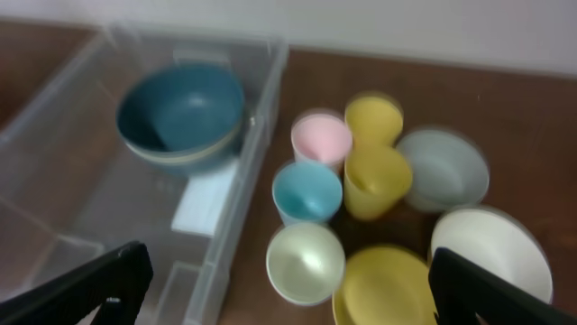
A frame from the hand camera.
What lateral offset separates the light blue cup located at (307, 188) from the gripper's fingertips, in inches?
right 1in

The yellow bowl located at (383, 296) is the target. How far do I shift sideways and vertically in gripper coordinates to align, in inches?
right 4in and down 8in

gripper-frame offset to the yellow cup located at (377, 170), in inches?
right 4in, down 4in and forward 10in

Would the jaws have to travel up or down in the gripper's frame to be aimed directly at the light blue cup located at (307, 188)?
down

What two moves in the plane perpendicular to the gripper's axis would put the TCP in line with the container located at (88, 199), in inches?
left 11in and down 6in

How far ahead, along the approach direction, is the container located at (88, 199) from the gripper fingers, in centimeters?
28cm

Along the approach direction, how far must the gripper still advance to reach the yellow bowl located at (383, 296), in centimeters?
17cm

